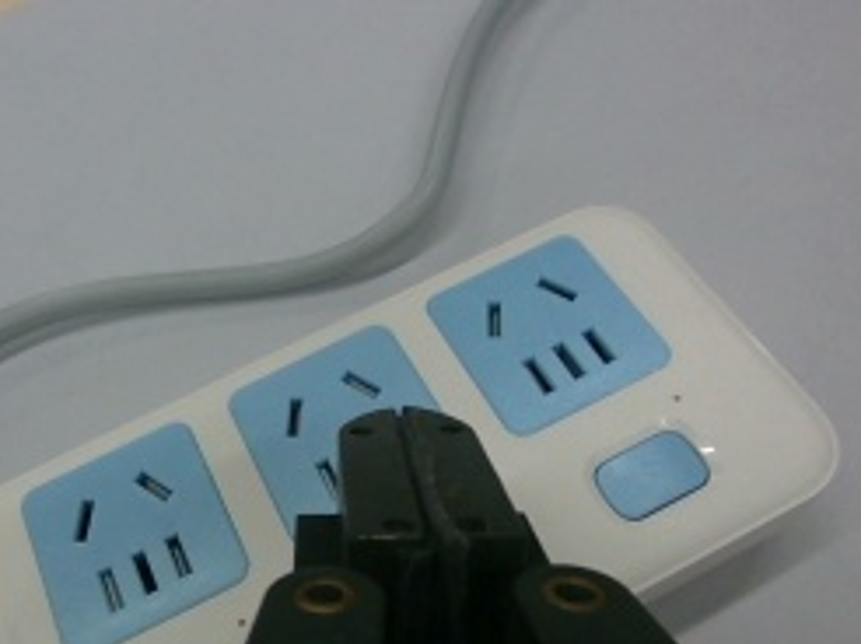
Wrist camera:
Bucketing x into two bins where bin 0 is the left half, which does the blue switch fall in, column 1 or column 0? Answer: Column 1.
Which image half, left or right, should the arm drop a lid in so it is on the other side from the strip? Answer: Left.
